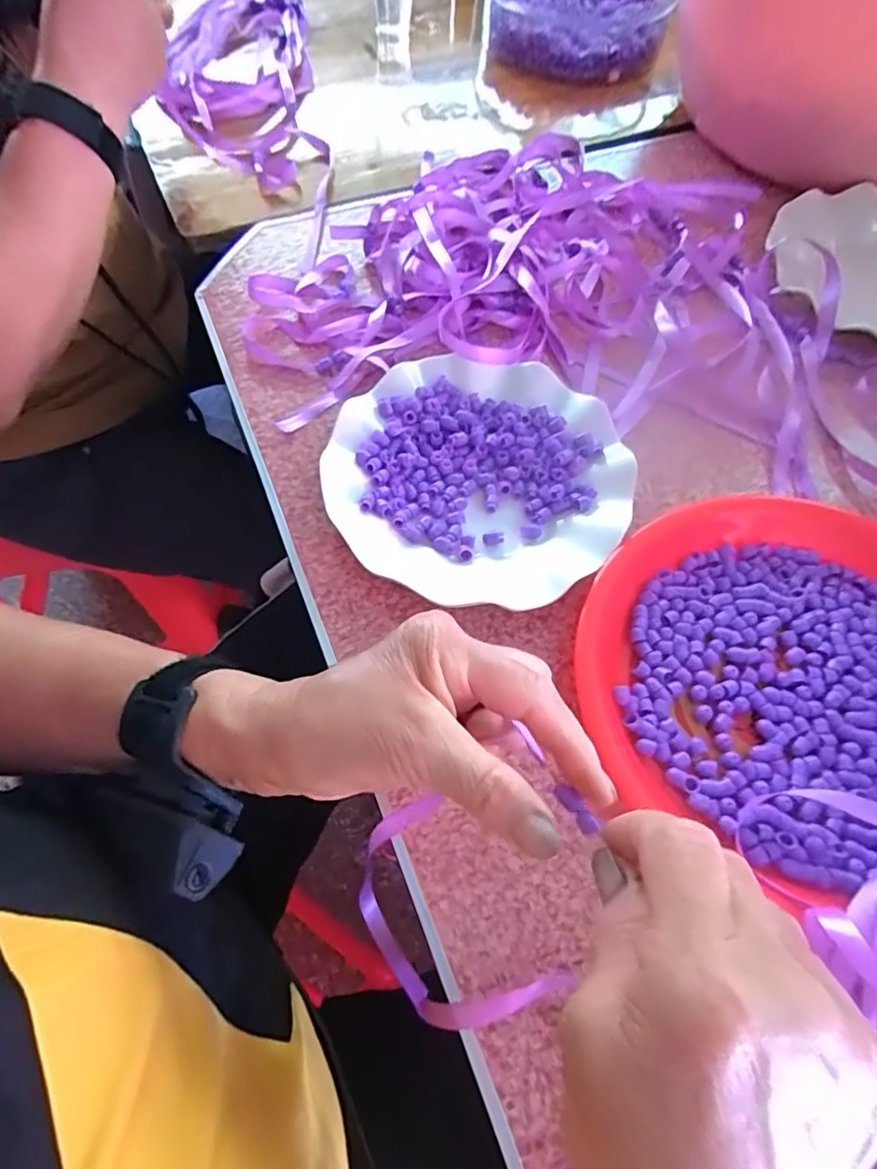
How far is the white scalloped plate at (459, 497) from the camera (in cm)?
37.2
